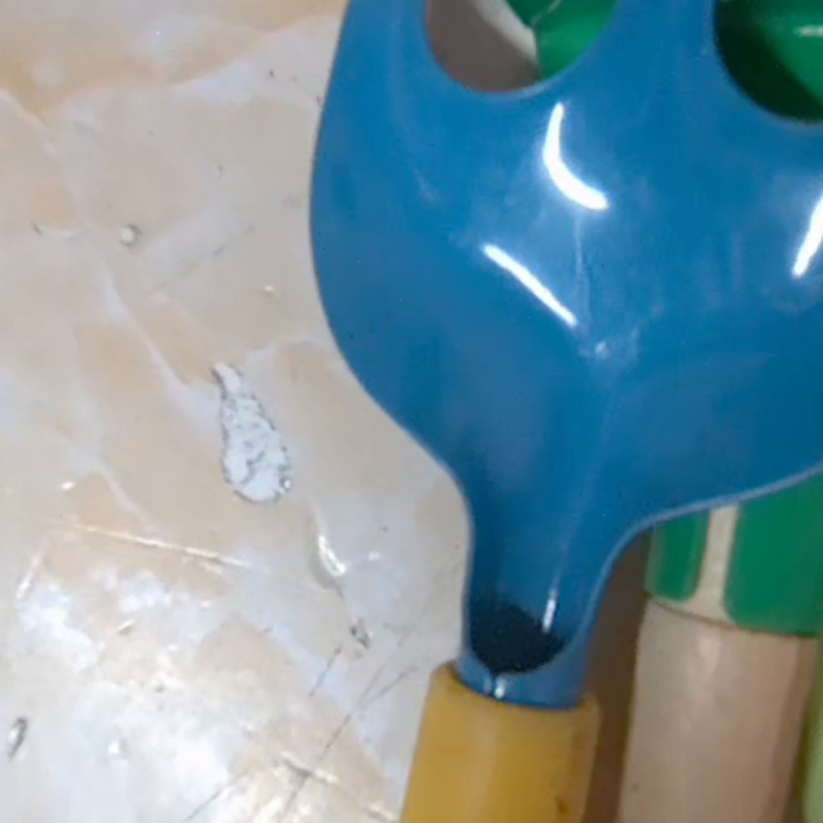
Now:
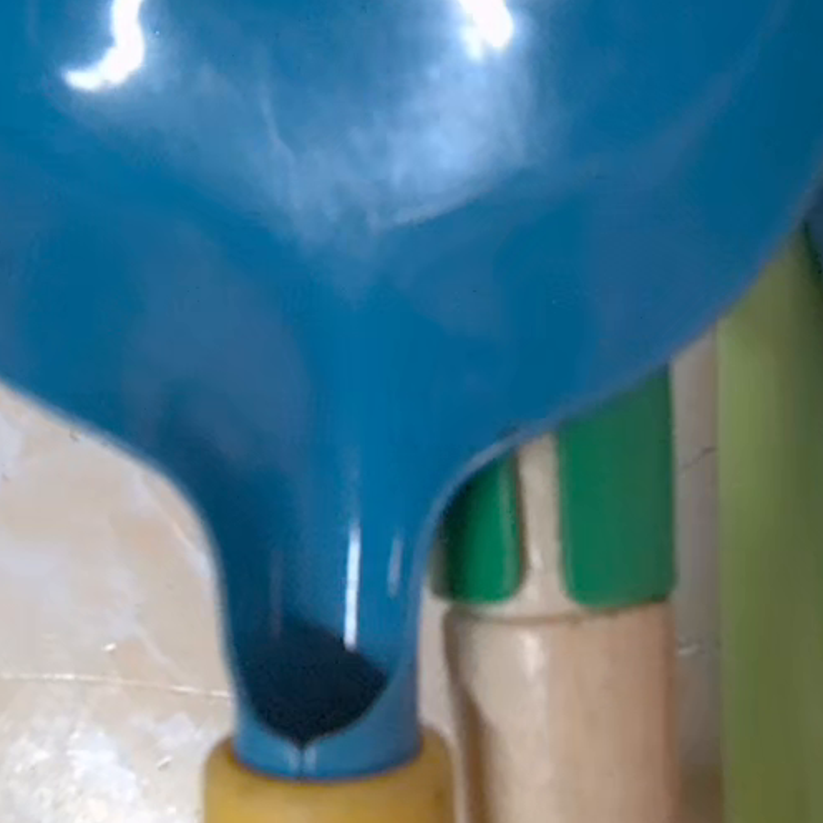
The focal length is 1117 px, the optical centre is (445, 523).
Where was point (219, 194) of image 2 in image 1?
moved
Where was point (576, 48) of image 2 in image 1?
moved
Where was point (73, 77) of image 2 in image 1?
moved
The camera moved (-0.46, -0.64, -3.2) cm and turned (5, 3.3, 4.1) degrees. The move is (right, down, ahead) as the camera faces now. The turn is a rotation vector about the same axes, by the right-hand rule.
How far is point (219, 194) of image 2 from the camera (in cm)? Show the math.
In image 1: it moved, so can't triangulate
Depth by eye: about 6.8 cm
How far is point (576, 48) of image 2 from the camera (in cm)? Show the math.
In image 1: it moved, so can't triangulate
Depth by eye: about 6.5 cm
